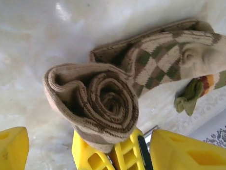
Robot, is the roll near [103, 100] under 1.4 cm from your finger tips?
[A] No
[B] Yes
Answer: A
